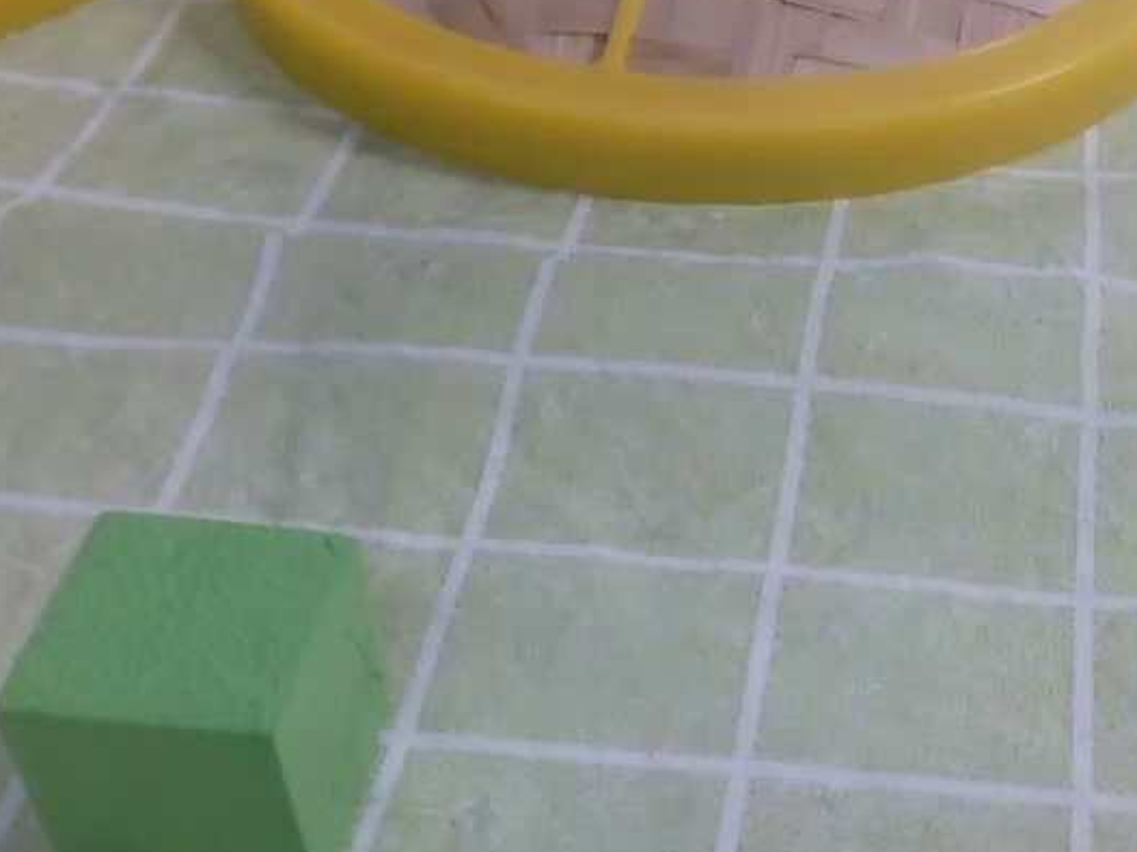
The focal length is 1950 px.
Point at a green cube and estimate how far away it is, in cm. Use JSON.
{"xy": [188, 708], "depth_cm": 23.1}
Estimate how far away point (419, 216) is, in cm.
36.0
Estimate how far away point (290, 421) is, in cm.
32.0
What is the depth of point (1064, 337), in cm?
34.3
